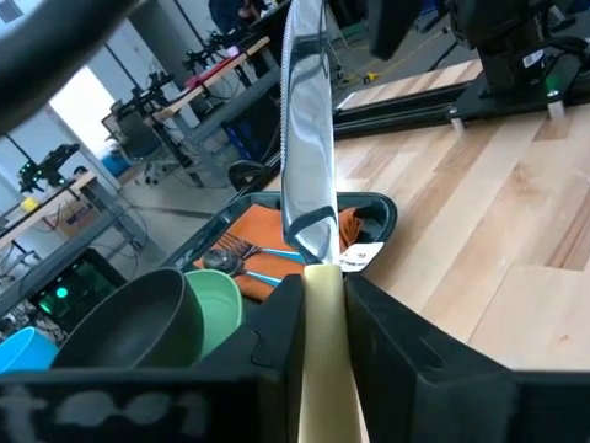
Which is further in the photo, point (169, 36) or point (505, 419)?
point (169, 36)

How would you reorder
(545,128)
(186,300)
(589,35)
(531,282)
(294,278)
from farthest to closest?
1. (589,35)
2. (545,128)
3. (186,300)
4. (531,282)
5. (294,278)

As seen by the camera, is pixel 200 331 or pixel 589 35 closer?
pixel 200 331

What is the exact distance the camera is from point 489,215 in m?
0.339

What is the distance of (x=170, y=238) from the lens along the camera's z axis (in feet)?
10.874

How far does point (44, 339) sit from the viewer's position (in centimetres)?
45.0

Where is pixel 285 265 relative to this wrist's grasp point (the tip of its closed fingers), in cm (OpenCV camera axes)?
(-1.9, 2.7, 32.2)

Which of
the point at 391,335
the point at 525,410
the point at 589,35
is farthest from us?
the point at 589,35

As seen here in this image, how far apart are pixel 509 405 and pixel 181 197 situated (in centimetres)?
424.3

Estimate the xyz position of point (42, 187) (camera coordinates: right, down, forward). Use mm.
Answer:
(-2148, -288, 3348)

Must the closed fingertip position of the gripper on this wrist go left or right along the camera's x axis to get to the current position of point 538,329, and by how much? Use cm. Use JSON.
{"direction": "right", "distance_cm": 13.8}

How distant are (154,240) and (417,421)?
3.669m

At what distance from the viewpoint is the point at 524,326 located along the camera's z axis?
0.246 metres

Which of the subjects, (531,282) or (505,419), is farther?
(531,282)

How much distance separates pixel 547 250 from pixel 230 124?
10.197ft

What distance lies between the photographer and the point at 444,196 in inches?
15.53

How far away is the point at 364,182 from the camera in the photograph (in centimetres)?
50.4

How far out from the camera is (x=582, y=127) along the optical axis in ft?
1.195

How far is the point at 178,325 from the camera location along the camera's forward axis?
0.311m

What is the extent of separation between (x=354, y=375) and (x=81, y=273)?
2974mm

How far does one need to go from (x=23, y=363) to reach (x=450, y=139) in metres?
0.532

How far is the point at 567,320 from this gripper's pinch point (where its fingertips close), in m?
0.201

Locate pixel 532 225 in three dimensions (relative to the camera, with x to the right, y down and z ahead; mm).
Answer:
(183, 3, 305)

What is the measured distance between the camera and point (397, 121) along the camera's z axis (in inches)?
22.21

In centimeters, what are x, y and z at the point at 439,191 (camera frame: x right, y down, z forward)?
(14.7, -3.1, 40.5)

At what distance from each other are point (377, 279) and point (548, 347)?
14.5 centimetres

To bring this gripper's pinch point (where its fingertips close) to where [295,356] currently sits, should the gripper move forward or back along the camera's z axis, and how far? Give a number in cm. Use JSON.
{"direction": "back", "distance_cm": 3.4}
